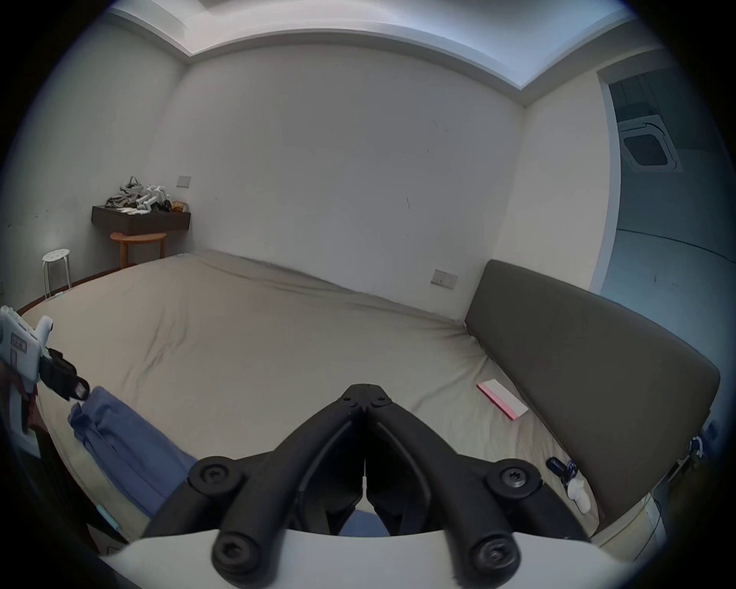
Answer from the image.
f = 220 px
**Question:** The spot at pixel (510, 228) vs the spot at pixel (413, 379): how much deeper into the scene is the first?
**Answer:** 19.6 inches

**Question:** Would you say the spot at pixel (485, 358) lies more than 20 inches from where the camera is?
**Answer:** Yes

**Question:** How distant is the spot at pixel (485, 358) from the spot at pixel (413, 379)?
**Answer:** 21.9 inches

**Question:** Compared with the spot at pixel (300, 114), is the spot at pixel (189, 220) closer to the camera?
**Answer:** No

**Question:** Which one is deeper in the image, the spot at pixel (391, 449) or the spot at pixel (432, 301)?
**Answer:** The spot at pixel (432, 301)

